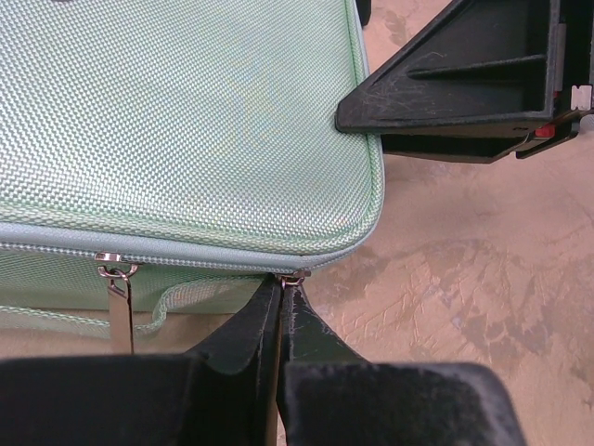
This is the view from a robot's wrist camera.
Compared to point (x=108, y=122), how much farther from the lens is point (x=529, y=244)?
A) 13 cm
B) 28 cm
C) 9 cm
D) 19 cm
-> D
How far away does point (x=4, y=282) sit from the point where this was shot?
A) 39 cm
B) 23 cm
C) 13 cm
-> C
How far would I have to move to get from point (x=545, y=65) to point (x=108, y=122) in a straight line?
A) 15 cm
B) 7 cm
-> A
